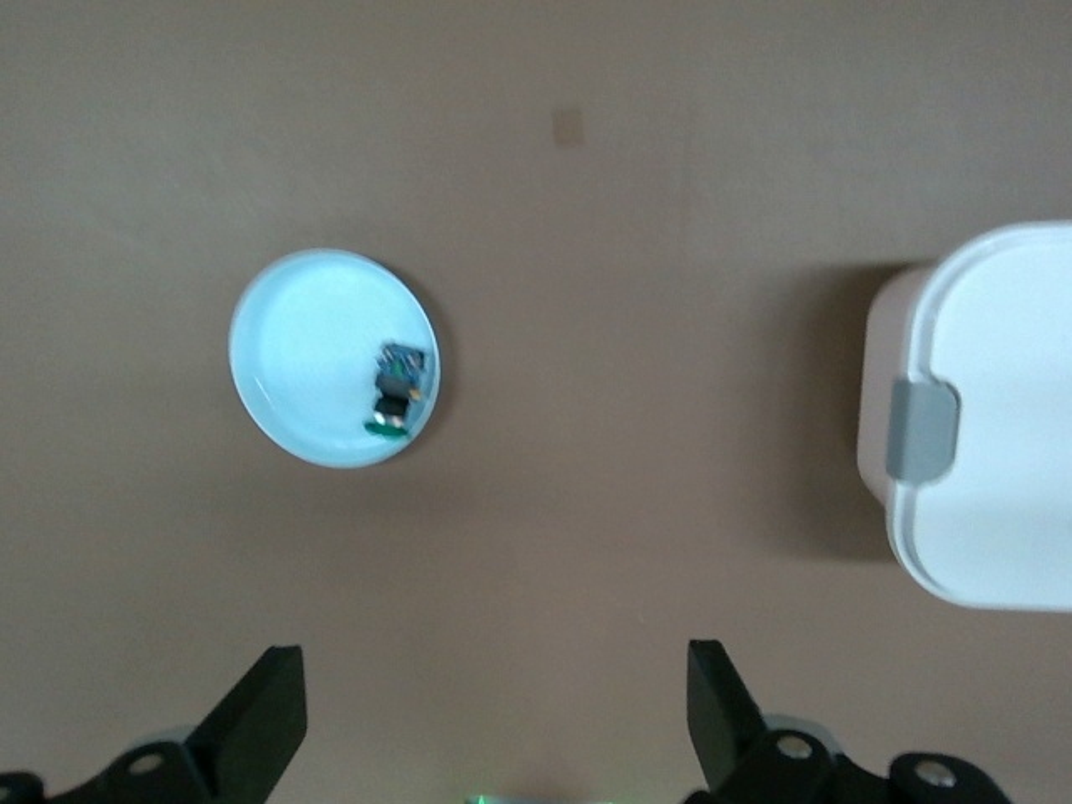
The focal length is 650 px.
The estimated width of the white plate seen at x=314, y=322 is 18.4 cm.
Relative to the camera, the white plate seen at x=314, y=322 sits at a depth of 56.2 cm.
